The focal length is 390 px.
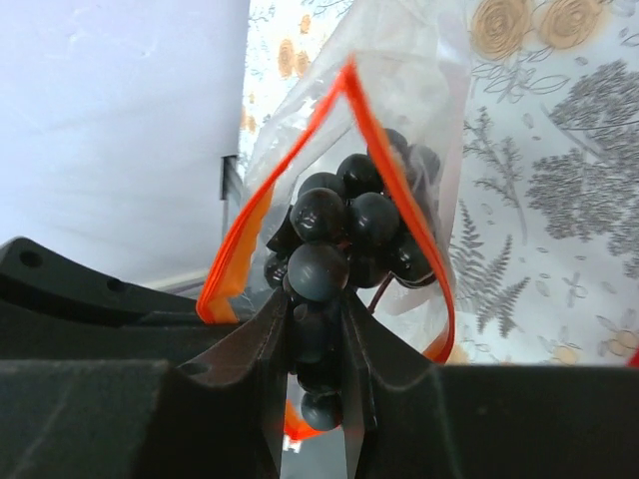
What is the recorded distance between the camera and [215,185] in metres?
0.72

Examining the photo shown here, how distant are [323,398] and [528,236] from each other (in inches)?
6.64

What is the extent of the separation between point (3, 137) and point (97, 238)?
0.697ft

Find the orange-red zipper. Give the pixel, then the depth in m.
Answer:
[390, 170], 0.131 m

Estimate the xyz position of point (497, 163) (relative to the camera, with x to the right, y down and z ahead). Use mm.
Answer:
(111, -51, 244)

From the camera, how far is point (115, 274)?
743 mm

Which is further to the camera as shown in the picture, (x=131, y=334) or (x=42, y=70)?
(x=42, y=70)

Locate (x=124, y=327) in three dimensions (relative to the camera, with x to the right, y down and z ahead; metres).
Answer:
(-0.077, 0.033, 0.153)

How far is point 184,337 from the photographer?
0.16 metres

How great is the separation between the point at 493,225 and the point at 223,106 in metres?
0.50

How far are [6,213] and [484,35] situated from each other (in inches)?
25.67

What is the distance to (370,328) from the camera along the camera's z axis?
0.10 metres

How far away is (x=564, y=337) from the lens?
0.745 ft

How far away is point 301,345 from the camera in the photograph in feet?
0.41

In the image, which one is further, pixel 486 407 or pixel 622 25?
pixel 622 25

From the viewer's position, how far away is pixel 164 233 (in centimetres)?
73.4

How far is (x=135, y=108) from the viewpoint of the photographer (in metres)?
0.56

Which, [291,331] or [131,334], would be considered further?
[131,334]

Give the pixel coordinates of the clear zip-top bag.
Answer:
[419, 60]
